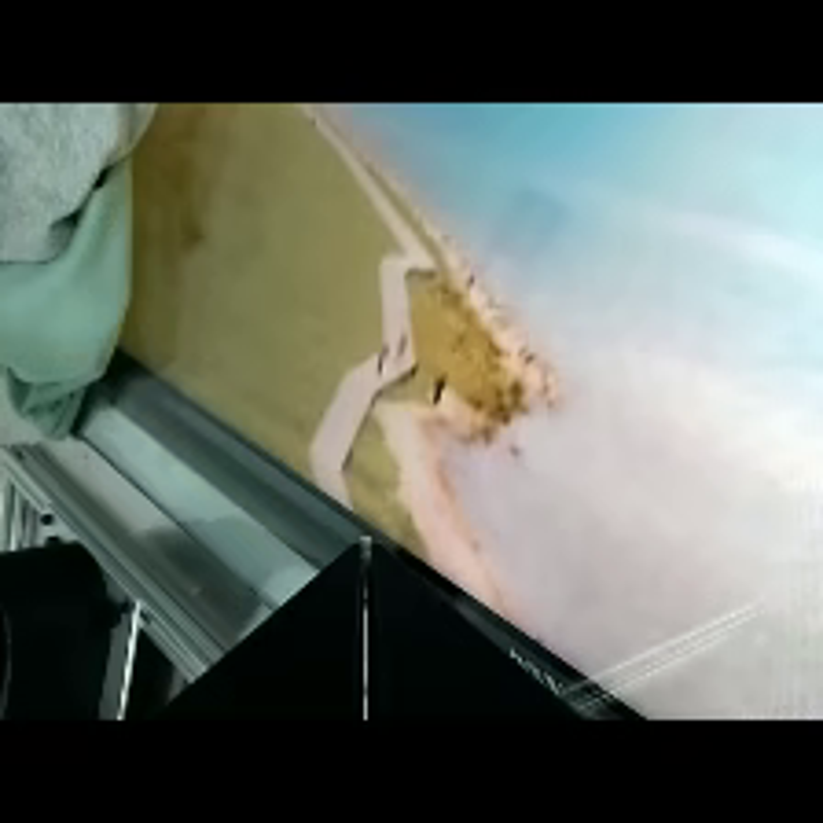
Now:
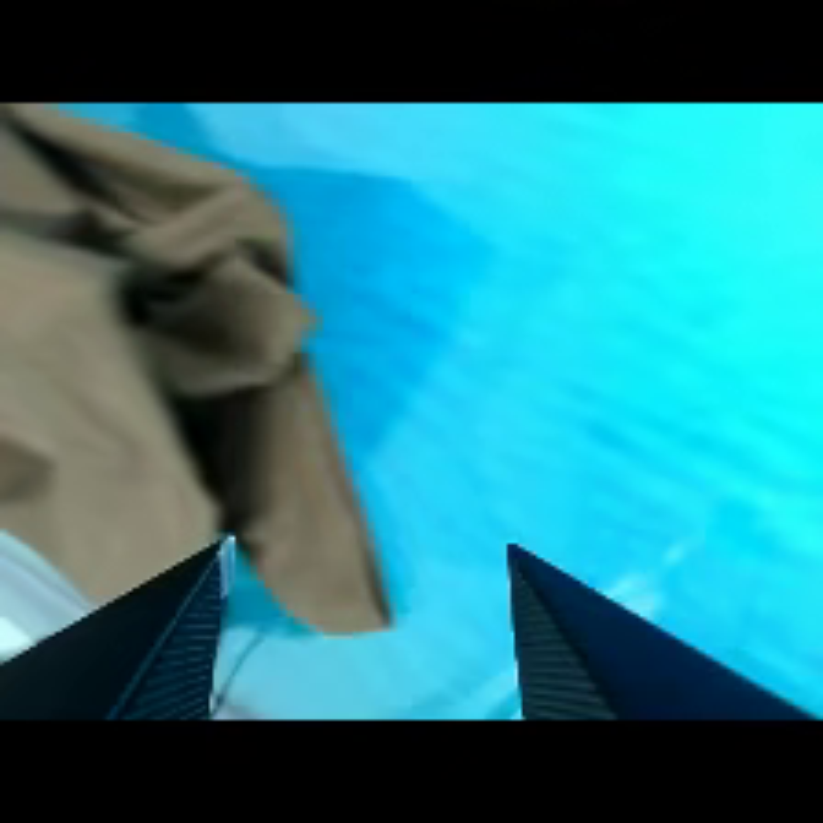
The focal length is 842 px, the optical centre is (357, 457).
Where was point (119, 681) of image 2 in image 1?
on the gripper
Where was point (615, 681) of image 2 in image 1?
on the gripper
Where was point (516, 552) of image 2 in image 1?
on the gripper
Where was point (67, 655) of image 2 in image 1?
on the gripper
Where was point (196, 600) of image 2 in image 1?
on the gripper
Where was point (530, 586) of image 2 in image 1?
on the gripper
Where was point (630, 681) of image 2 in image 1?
on the gripper
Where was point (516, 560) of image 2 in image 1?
on the gripper
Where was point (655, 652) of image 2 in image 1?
on the gripper
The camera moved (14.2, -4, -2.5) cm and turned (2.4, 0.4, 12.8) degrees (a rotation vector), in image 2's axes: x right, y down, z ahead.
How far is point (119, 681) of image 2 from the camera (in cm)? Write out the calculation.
Same point in image 1: it moves with the camera, so can't triangulate
Depth: about 11.6 cm
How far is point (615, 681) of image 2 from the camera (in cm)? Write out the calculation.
Same point in image 1: it moves with the camera, so can't triangulate
Depth: about 10.5 cm
